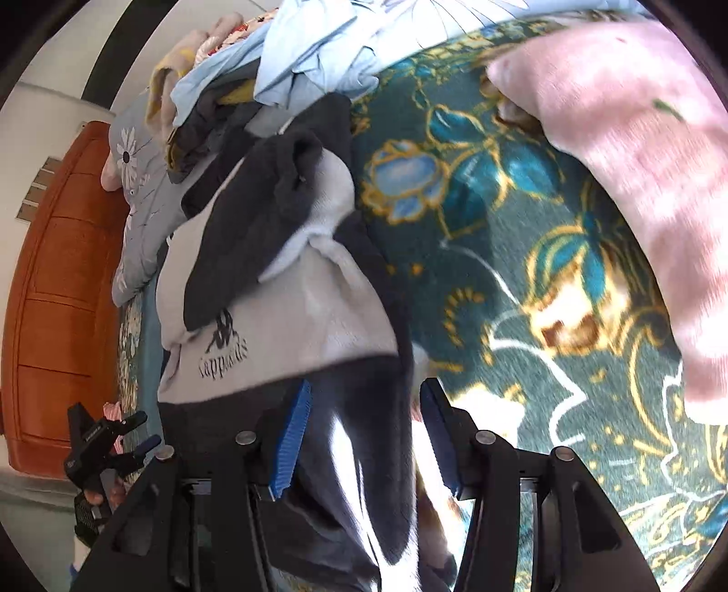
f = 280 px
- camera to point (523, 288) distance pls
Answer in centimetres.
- Point (523, 288) sits about 12.8 centimetres away.
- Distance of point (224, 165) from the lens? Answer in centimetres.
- I'd estimate 28.9 centimetres.
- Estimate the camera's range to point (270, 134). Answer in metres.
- Point (270, 134) sits about 0.288 metres away.
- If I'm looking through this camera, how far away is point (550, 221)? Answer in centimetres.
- It's roughly 12.3 centimetres from the lens.
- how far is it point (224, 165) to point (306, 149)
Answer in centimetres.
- The distance is about 19.4 centimetres.
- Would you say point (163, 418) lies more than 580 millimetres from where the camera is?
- no
